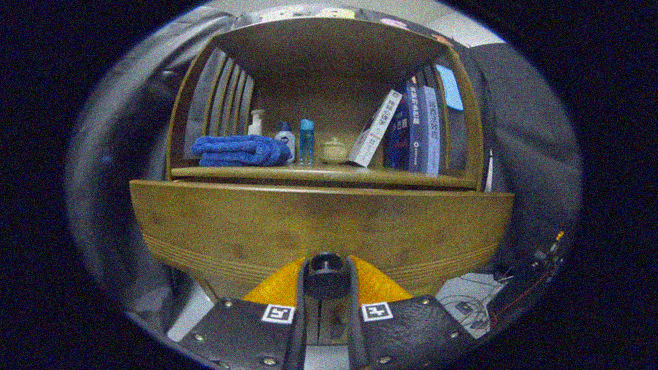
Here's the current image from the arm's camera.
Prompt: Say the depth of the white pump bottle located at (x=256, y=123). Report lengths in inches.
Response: 18.5 inches

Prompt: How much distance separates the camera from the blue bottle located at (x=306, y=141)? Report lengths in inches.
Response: 18.7 inches

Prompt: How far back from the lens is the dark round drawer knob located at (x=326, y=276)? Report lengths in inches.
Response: 4.6 inches

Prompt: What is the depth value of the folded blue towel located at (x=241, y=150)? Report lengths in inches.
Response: 10.3 inches

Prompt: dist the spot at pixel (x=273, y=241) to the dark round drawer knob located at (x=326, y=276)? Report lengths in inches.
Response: 2.7 inches

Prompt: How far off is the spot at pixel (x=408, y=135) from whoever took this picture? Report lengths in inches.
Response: 14.7 inches

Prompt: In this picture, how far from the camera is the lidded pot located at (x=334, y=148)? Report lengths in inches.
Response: 17.8 inches

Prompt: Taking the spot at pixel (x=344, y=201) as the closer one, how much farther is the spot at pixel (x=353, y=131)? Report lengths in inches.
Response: 15.7 inches

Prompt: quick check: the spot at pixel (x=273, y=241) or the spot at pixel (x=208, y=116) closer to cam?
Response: The spot at pixel (x=273, y=241)

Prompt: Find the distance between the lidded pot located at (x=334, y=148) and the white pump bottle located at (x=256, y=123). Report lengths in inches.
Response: 10.0 inches

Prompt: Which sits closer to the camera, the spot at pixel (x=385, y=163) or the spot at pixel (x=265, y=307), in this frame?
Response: The spot at pixel (x=265, y=307)

